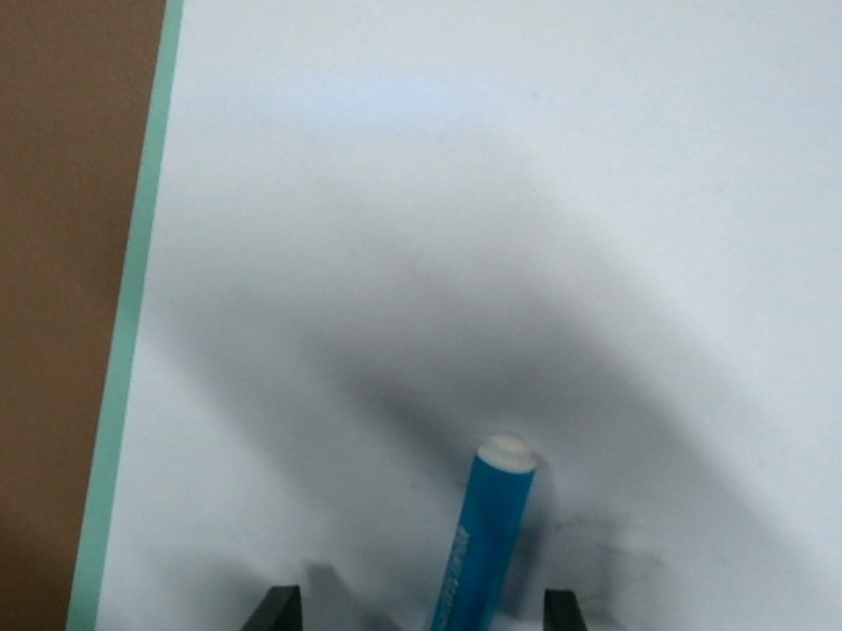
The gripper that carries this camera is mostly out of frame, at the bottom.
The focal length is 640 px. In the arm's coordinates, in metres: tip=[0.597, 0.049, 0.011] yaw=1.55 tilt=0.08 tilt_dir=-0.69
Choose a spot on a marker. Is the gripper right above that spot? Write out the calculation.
Marker: pixel (461, 610)
Going straight down, the gripper lands at: (428, 614)
Error right in the image ≈ 0.010 m
Error up in the image ≈ 0.004 m
Image right, in the arm's axes = (cos(yaw), sin(yaw)) = (cos(1.55), sin(1.55)) = (0.021, 1.000)
Image up, in the arm's axes = (-sin(yaw), cos(yaw)) = (-1.000, 0.021)
Move = error right × image right + error up × image up = 0.010 × (0.021, 1.000) + 0.004 × (-1.000, 0.021) = (-0.004, 0.010) m
Goal = tip + move = (0.597, 0.049) + (-0.004, 0.010) = (0.593, 0.059) m
Distance to move = √((-0.004)² + 0.010²) = 0.011 m
Lined up (within 0.02 m)? 0.011 < 0.02, so yes
